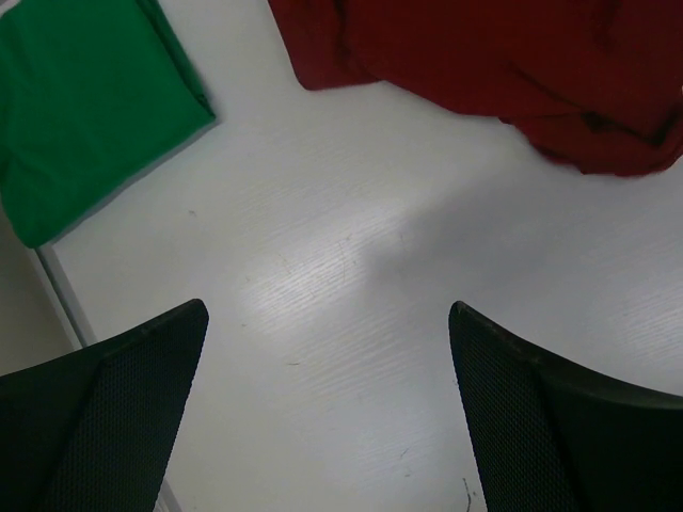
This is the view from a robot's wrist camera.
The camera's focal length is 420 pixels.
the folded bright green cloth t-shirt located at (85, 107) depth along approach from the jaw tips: 0.26 m
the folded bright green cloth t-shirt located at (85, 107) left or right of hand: Left
